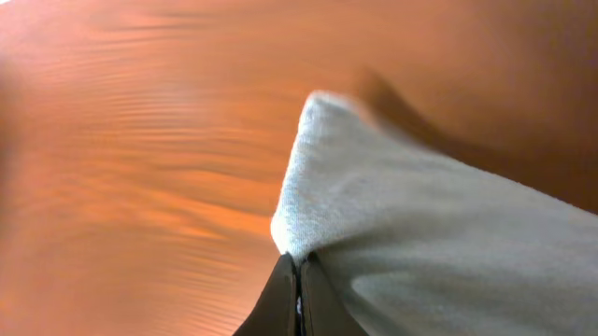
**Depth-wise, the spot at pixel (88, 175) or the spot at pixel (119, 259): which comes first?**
The spot at pixel (119, 259).

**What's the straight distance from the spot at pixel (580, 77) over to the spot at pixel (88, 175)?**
Approx. 0.386 m.

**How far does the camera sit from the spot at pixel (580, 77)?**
Approx. 0.155 m.

